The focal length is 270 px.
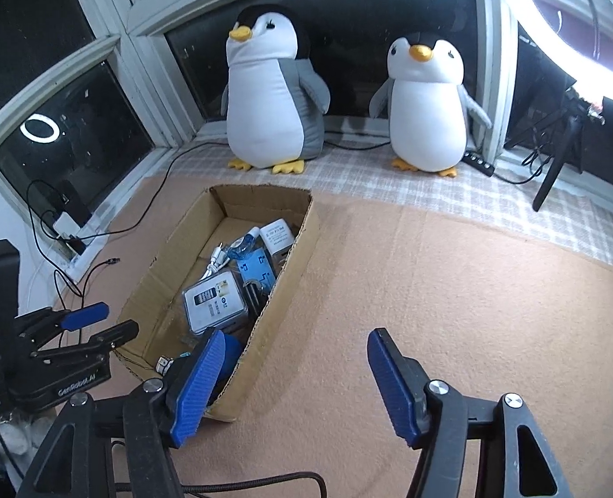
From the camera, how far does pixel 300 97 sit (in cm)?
38.6

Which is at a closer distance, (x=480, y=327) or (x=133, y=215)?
(x=480, y=327)

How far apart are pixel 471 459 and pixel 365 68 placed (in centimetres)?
56.4

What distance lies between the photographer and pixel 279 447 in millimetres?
207

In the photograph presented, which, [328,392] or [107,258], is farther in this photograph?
[107,258]

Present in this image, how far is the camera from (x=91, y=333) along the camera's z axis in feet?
1.086

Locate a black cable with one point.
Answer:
(258, 492)

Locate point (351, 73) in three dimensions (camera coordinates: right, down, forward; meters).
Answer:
(0.085, -0.319, 0.418)

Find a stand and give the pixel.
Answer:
(568, 56)

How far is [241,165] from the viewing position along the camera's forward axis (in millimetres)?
495

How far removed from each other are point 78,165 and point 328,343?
0.651 metres

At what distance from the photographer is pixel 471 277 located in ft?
0.893

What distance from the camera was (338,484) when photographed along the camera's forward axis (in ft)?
0.573

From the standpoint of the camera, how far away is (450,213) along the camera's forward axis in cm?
33.0

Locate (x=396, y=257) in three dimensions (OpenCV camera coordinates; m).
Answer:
(0.106, 0.009, 0.310)

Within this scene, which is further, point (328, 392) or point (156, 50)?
point (156, 50)

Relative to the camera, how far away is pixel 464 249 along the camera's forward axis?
0.296 meters

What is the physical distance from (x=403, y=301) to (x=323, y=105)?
0.304 m

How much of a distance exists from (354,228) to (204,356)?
0.288m
